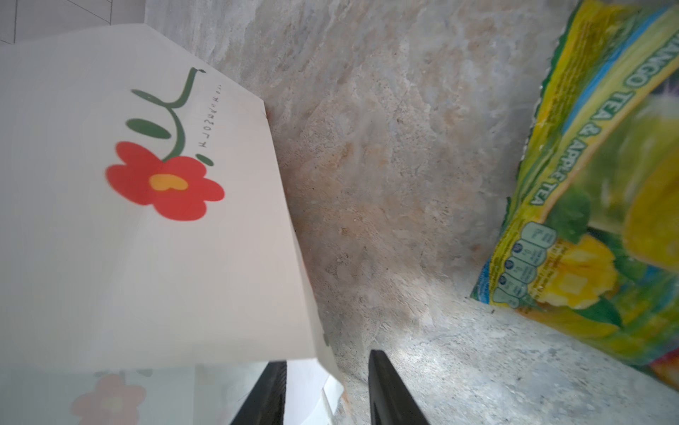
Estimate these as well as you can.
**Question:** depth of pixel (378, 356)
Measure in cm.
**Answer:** Approx. 8.8 centimeters.

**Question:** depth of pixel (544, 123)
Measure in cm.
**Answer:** Approx. 11.2 centimeters.

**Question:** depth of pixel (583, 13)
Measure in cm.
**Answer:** Approx. 10.2 centimeters.

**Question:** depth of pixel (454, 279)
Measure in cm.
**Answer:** Approx. 15.0 centimeters.

